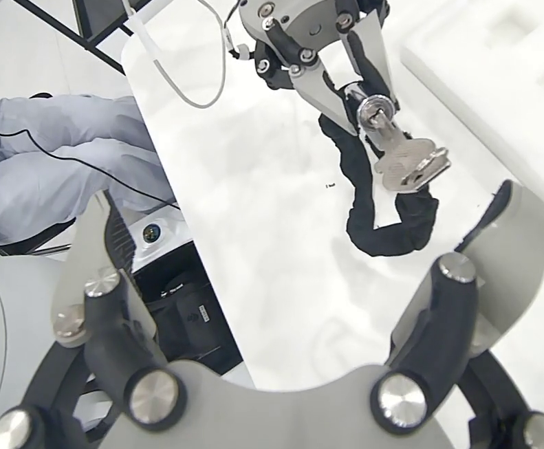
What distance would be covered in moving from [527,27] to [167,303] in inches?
35.44

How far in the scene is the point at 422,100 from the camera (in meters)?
0.38

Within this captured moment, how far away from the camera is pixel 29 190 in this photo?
731 millimetres

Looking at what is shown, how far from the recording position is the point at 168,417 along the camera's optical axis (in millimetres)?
60

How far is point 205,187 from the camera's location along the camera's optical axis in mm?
496

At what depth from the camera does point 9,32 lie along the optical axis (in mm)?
1781

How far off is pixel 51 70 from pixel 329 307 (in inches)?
72.88

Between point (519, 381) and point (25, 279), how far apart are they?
0.56 metres

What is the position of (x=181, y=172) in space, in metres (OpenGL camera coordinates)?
(-0.143, 0.082, -0.514)

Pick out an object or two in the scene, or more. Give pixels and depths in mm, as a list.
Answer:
- keyhole (375, 112): 154 mm

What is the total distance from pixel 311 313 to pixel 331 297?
0.106 feet

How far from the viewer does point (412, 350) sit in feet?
0.23

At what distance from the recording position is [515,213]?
78 millimetres

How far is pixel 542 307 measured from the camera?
0.32 meters

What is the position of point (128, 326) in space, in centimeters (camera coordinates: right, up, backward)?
(-3.2, -2.2, -7.8)

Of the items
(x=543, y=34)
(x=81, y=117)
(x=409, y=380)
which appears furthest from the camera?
(x=81, y=117)

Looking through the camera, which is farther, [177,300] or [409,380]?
[177,300]

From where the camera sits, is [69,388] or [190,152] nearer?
[69,388]
